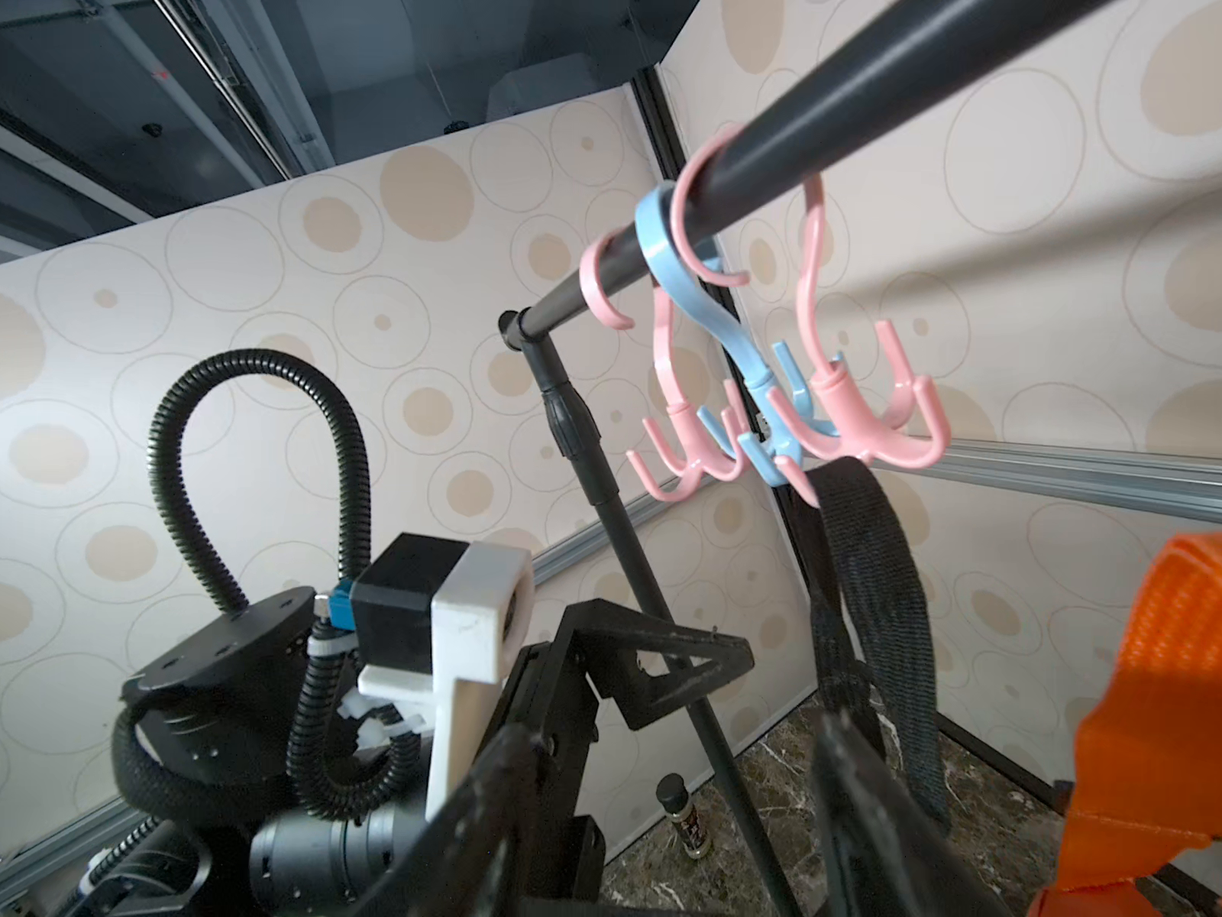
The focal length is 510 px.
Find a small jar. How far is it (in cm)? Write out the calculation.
Pixel: (674, 797)
Endpoints: (665, 776), (701, 857)
Size in pixels = sqrt((701 - 665)^2 + (857 - 776)^2) = 89 px
True size: about 11.8 cm
Distance from the camera = focal length * true size / size in pixels = 510 * 11.8 / 89 = 67.6 cm
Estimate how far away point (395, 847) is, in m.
0.188
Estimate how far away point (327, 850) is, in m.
0.193
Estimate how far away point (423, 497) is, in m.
0.662
